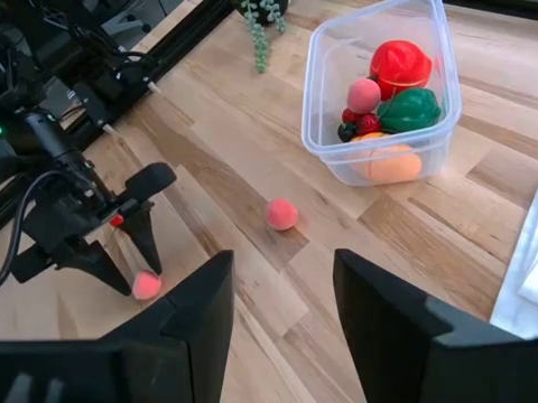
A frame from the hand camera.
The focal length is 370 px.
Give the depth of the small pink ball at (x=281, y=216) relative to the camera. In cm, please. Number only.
36.2

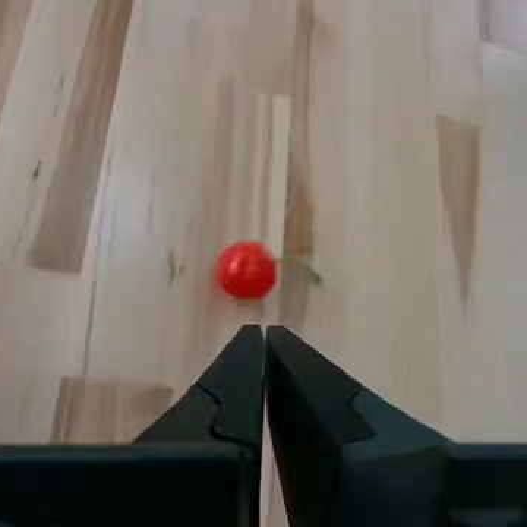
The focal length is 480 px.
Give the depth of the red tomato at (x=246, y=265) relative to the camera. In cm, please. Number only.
19.7

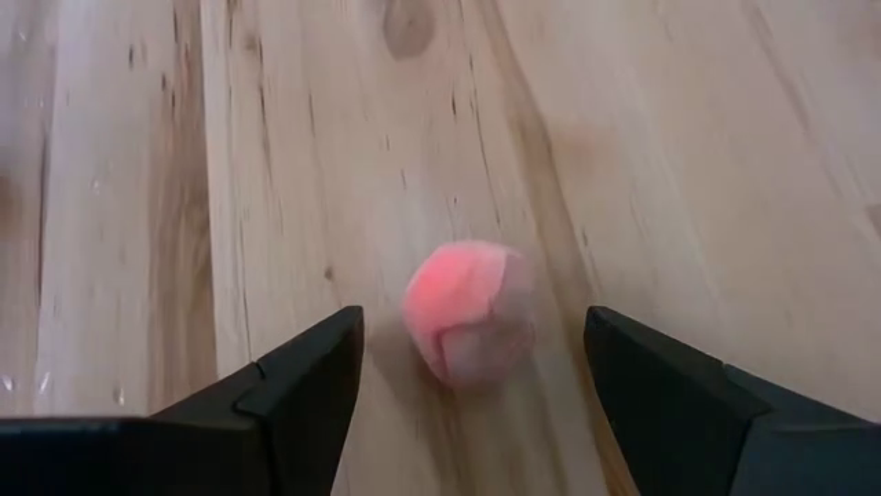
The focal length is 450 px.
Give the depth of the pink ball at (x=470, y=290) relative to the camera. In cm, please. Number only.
8.7

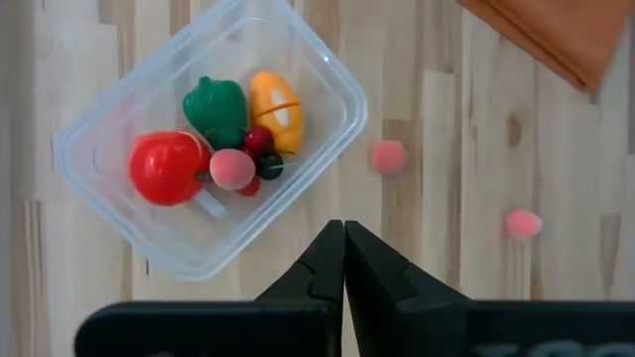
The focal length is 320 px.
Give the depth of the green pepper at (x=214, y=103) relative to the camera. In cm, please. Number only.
24.1

